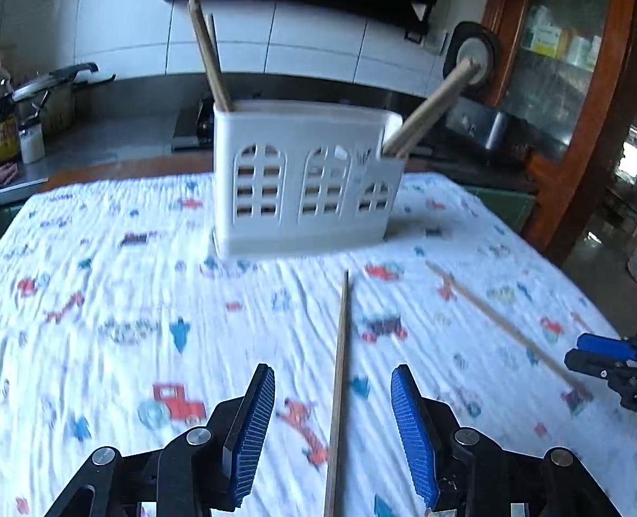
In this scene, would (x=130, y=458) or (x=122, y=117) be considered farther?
(x=122, y=117)

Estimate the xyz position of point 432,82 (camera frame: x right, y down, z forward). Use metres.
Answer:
(0.462, -0.748, 1.190)

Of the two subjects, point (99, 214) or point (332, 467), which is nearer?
point (332, 467)

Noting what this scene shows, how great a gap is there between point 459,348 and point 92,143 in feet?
2.794

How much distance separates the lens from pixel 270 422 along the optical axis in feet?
0.623

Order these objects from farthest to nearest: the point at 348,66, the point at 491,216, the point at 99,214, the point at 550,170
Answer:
1. the point at 348,66
2. the point at 550,170
3. the point at 491,216
4. the point at 99,214

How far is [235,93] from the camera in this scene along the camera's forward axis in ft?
3.219

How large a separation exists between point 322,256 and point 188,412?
0.210 m

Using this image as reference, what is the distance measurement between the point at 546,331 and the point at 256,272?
1.046 feet

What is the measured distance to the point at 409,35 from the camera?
103.2 centimetres

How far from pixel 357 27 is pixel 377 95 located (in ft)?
0.942

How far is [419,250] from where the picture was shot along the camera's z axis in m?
0.389

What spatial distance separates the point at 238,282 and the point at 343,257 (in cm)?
11.6

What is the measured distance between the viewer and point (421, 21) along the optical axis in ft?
3.118

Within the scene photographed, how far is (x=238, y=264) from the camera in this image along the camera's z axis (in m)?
0.316

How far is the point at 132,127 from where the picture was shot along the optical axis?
2.439 ft

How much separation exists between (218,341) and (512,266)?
1.267ft

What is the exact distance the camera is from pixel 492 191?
2.860 feet

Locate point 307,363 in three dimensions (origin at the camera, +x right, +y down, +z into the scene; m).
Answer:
(-0.008, 0.076, 0.232)

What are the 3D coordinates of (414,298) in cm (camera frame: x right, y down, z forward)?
(9.2, 3.8, 30.9)

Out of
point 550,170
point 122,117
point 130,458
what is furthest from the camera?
point 550,170

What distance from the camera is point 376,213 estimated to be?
0.356 m
